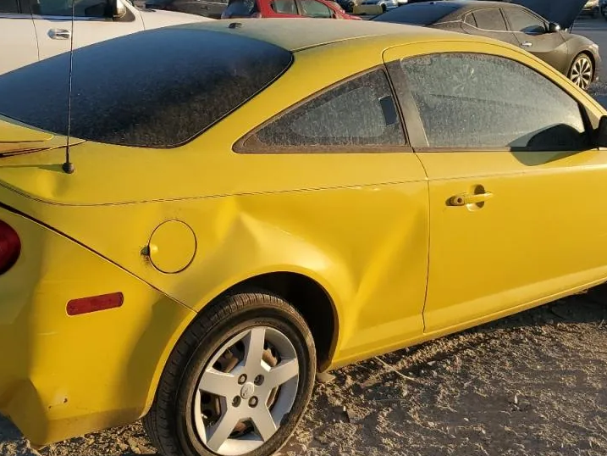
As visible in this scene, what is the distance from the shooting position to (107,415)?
107 inches

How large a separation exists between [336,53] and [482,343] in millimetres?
1816

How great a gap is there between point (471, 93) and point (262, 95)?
113 cm

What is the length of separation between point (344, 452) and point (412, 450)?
271 millimetres

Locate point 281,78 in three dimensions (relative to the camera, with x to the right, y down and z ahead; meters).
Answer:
(-0.08, -0.56, 3.22)

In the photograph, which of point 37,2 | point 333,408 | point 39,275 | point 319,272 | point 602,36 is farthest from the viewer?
point 602,36

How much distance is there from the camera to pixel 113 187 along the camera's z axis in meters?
2.66

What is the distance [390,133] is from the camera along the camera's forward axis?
3.46 m

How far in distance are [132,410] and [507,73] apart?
92.9 inches

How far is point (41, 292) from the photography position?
8.20ft

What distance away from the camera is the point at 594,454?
3.40 meters

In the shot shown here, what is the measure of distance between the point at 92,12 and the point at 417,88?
18.9 ft

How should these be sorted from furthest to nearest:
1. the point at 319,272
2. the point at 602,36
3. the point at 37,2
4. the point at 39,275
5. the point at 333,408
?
the point at 602,36 > the point at 37,2 > the point at 333,408 > the point at 319,272 > the point at 39,275

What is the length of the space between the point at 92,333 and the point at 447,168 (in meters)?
1.66

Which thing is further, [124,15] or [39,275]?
[124,15]

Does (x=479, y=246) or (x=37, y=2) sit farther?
(x=37, y=2)

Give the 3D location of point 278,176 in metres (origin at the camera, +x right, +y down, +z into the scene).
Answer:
(-0.09, -0.18, 3.02)

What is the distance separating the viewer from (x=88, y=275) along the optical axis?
2.56 metres

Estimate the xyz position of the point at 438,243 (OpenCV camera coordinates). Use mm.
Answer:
(552, 64, 3542)

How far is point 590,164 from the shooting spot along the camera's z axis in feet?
13.8

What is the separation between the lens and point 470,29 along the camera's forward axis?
38.7 feet

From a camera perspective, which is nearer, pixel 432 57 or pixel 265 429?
pixel 265 429

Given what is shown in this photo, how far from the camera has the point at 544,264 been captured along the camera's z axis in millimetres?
4079
